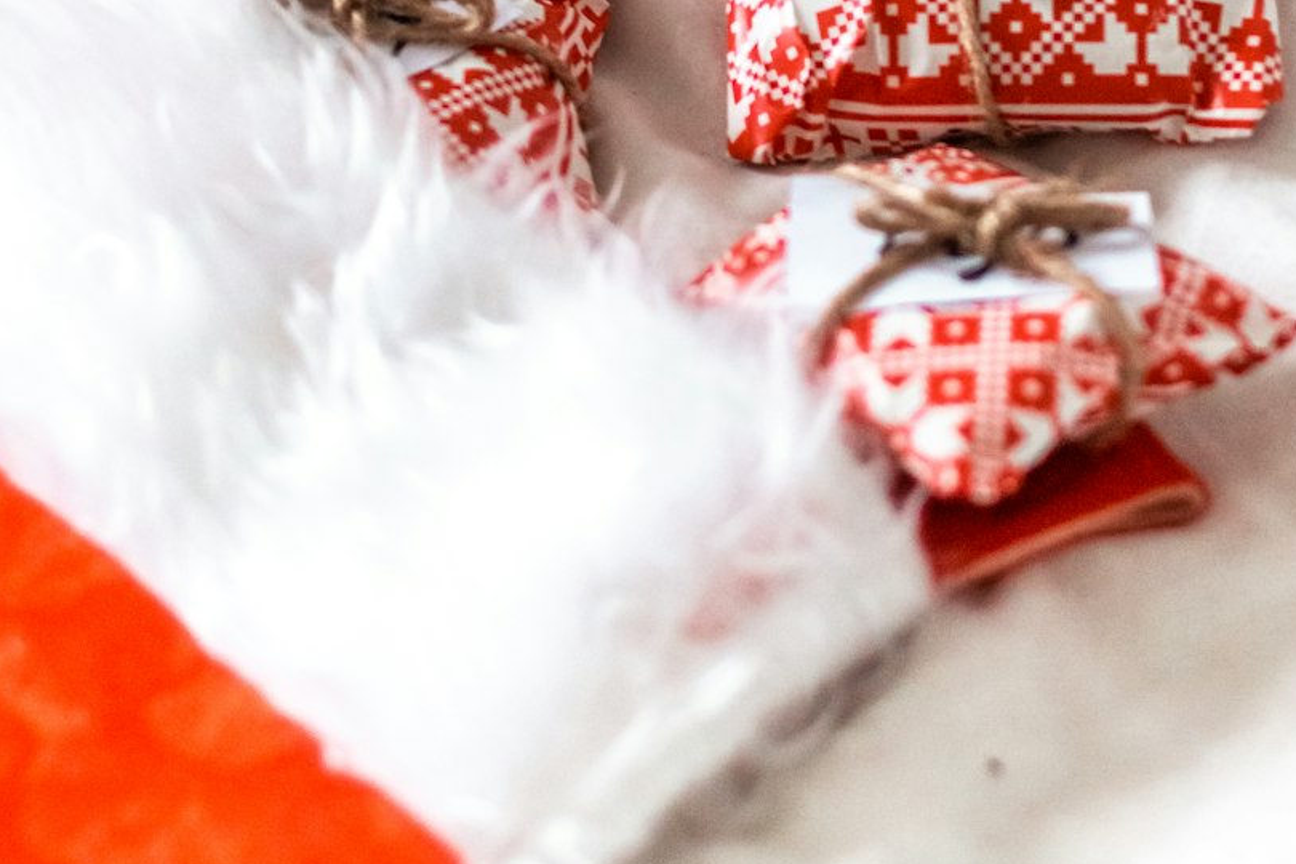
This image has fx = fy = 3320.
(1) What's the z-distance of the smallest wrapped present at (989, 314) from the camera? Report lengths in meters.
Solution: 0.493 m
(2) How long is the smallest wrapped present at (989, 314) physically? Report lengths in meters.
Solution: 0.086 m
